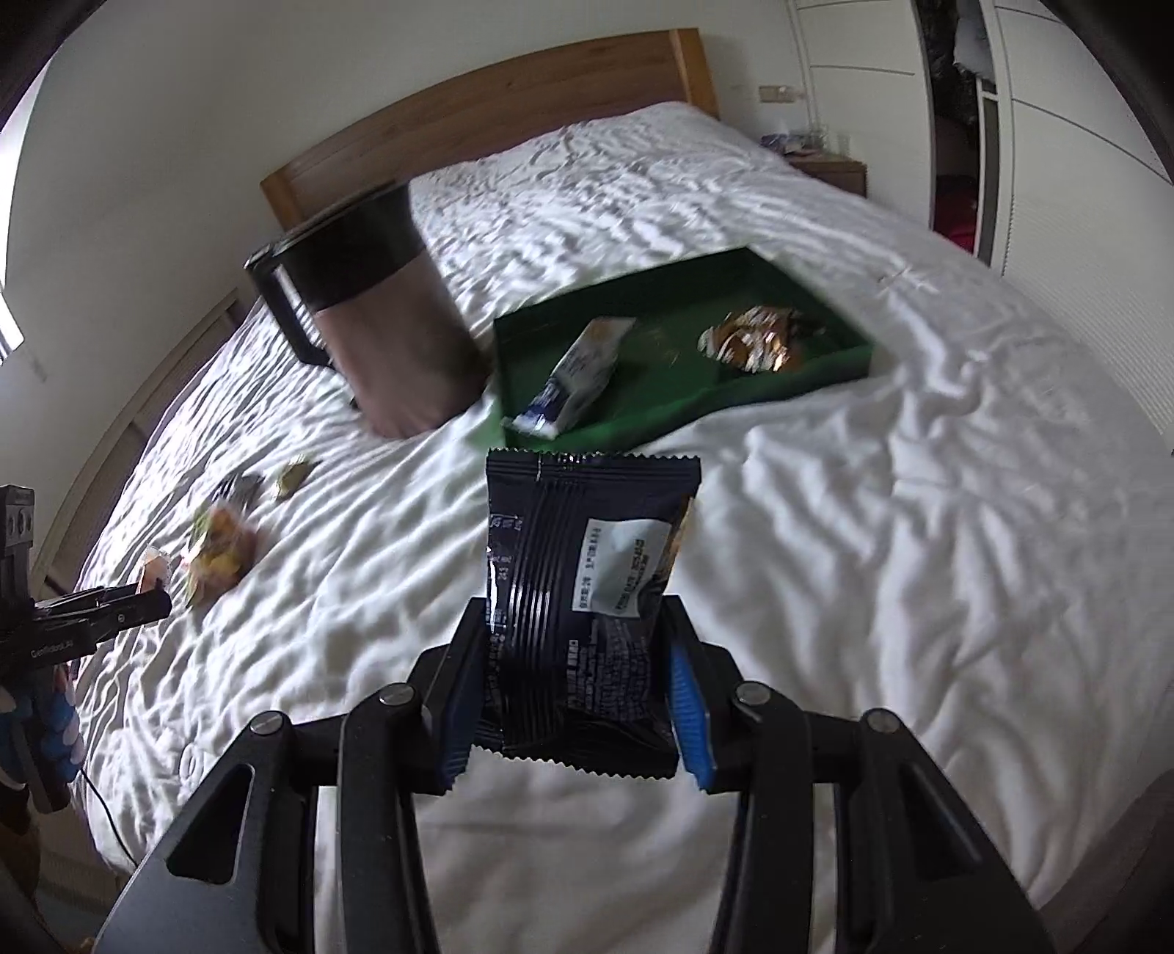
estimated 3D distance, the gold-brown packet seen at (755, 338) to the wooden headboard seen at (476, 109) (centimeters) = 165.8
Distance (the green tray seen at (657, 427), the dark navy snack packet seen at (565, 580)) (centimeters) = 22.3
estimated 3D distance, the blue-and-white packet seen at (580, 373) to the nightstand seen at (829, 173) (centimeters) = 165.6
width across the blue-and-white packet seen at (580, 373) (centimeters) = 4.1
